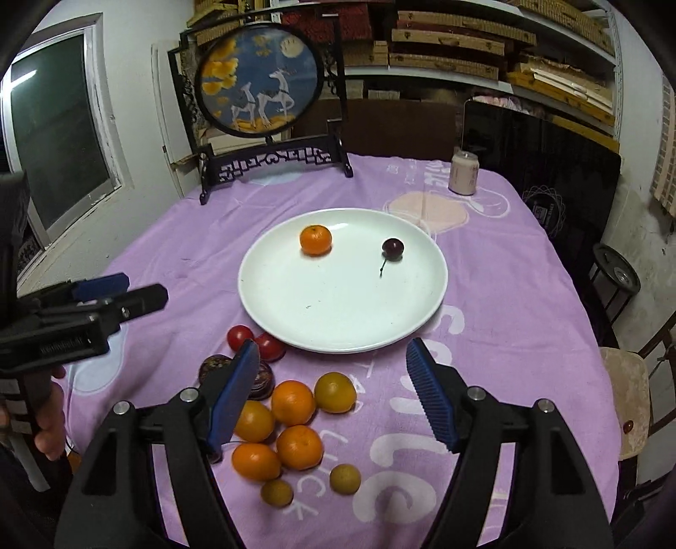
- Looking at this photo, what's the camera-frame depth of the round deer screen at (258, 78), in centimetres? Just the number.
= 45.7
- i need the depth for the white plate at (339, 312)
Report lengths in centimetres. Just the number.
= 29.1
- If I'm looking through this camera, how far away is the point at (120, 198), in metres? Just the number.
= 0.981
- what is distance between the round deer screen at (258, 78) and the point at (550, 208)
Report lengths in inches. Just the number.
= 53.3
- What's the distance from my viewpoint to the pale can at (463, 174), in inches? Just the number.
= 19.0
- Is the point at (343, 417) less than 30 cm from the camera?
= Yes
